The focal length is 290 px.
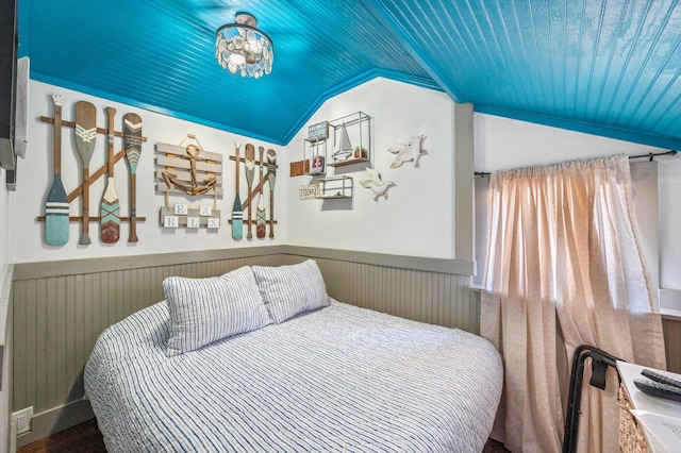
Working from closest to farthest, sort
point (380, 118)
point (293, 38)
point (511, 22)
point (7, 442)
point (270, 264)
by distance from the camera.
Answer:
1. point (511, 22)
2. point (7, 442)
3. point (293, 38)
4. point (380, 118)
5. point (270, 264)

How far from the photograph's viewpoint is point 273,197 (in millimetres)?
3023

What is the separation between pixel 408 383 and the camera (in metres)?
1.32

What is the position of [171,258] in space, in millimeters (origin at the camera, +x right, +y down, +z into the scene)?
(-1319, 254, 2285)

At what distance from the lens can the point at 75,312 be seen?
6.20 ft

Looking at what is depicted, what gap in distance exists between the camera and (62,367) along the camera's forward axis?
1.86 metres

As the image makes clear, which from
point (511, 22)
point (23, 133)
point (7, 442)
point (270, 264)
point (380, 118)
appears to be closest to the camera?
point (23, 133)

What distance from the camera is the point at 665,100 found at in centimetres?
114

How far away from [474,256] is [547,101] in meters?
1.02

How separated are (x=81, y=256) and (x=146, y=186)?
61 centimetres

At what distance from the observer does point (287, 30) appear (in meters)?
1.83

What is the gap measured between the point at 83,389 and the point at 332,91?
9.72 feet

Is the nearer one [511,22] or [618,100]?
[511,22]

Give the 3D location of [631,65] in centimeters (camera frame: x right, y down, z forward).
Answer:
(100, -56, 101)

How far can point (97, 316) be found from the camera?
6.47ft

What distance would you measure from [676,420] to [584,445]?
0.84m

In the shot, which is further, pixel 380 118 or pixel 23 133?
pixel 380 118

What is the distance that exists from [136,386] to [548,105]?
97.3 inches

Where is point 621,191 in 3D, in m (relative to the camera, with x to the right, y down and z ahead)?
(1.45, -0.18, 1.51)

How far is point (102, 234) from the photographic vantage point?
1968 millimetres

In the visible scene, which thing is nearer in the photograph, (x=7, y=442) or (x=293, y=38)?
(x=7, y=442)

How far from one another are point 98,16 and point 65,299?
1683 millimetres

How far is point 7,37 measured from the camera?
532 mm
